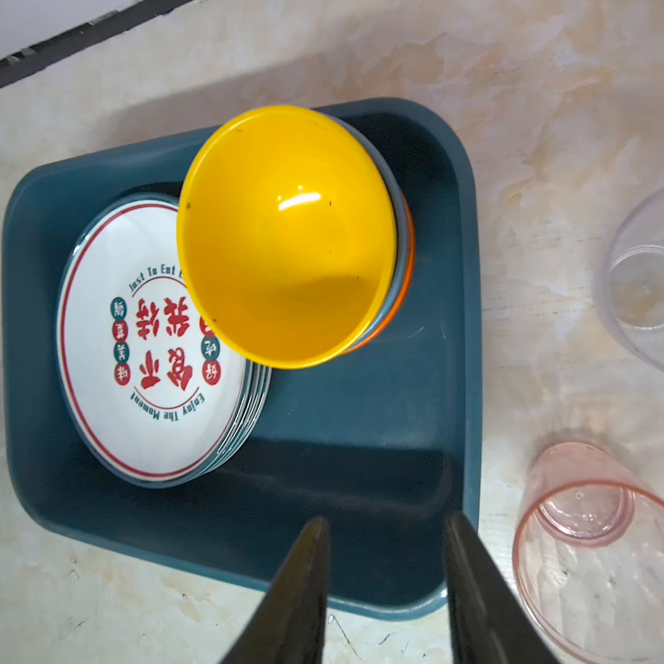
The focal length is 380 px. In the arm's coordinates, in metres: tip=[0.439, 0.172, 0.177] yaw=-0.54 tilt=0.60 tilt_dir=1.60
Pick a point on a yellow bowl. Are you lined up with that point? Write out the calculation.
Yellow bowl: pixel (285, 207)
Where the gripper would land, going straight down: (468, 410)
Error right in the picture ≈ -0.089 m
Error up in the picture ≈ 0.113 m
Picture right, in the arm's axes = (cos(yaw), sin(yaw)) = (cos(-0.54), sin(-0.54)) = (0.858, -0.514)
Picture up, in the arm's axes = (-sin(yaw), cos(yaw)) = (0.514, 0.858)
Move = error right · picture right + error up · picture up = -0.089 · (0.858, -0.514) + 0.113 · (0.514, 0.858) = (-0.018, 0.143) m
Target = tip + move = (0.439, 0.172) + (-0.018, 0.143) = (0.421, 0.315) m
Length of the move = √((-0.018)² + 0.143²) = 0.144 m
Lined up (within 0.02 m)? 0.144 ≥ 0.02, so no
